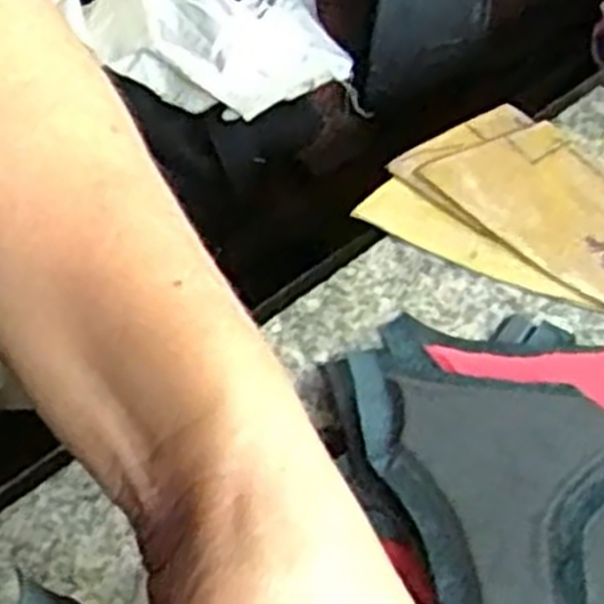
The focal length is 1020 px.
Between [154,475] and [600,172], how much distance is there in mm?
307

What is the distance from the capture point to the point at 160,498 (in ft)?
0.774

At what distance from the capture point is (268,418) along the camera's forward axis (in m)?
0.233

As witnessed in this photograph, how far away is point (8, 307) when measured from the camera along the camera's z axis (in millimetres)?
271

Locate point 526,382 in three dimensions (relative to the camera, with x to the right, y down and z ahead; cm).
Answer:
(8.2, 2.9, 37.9)

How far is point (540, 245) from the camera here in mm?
448

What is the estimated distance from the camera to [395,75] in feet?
2.496

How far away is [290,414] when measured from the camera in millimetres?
237

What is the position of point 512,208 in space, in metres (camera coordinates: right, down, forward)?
(0.094, -0.042, 0.456)

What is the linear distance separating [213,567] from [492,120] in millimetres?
320

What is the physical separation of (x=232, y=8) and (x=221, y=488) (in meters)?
0.530

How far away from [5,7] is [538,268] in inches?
9.90

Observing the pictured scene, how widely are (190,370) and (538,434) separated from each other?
0.521ft

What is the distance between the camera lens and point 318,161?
806 mm

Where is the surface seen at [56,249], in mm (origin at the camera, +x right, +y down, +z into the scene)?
(-63, -14, 261)

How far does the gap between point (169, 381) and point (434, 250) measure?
23.3 cm

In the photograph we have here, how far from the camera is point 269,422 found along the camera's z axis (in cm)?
23.2

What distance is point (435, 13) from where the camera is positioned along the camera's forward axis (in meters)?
0.726
